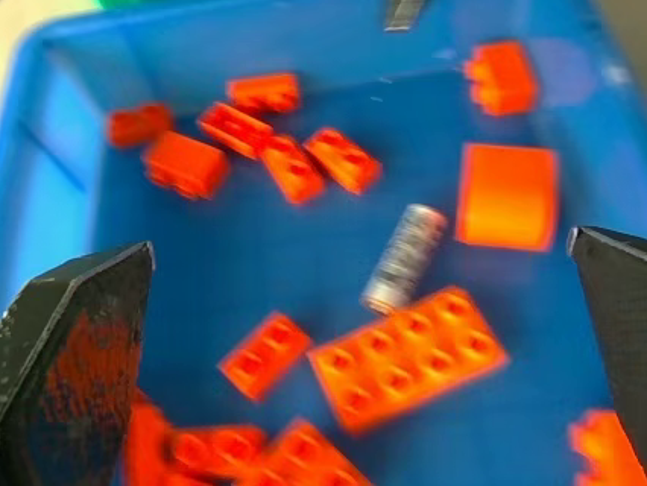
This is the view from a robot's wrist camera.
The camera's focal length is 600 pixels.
Prompt: Estimate the distance between the camera and the battery seen at x=406, y=258. [millimetres]
Response: 222

Prompt: Estimate the distance between the camera and pixel x=377, y=412. [millimetres]
Response: 197

Prompt: Estimate the distance between the camera and pixel x=263, y=96. [millimetres]
Response: 264

